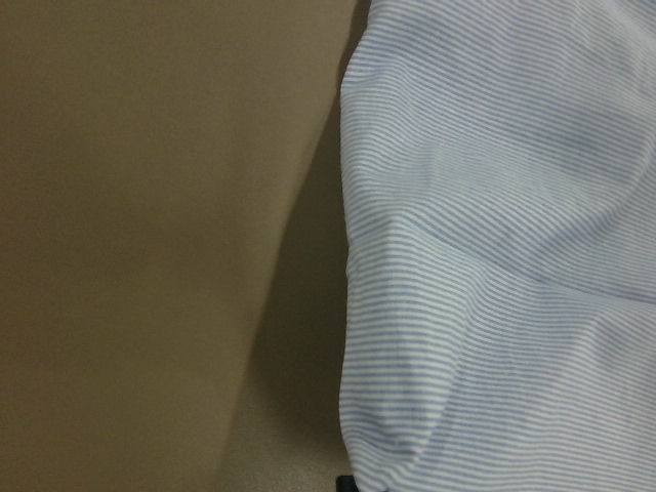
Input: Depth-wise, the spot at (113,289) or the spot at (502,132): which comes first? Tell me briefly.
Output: The spot at (113,289) is closest.
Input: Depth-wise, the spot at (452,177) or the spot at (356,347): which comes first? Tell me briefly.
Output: The spot at (356,347) is closest.
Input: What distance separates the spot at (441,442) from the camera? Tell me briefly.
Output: Roughly 18.2 cm from the viewpoint.
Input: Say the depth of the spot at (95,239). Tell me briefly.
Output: About 18.0 cm from the camera.
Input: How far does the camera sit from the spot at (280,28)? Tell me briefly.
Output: It's about 19.8 cm away.
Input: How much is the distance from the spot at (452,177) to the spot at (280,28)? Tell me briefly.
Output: Estimated: 9.6 cm.
